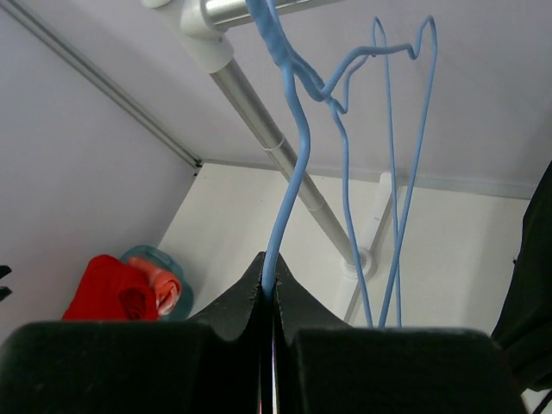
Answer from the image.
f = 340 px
point [189, 177] depth value - 103.2 cm
point [79, 209] depth value - 80.0 cm
point [534, 190] depth value - 51.4 cm
point [230, 322] depth value - 7.5 cm
point [251, 58] depth value - 52.3 cm
point [393, 226] depth value - 59.3 cm
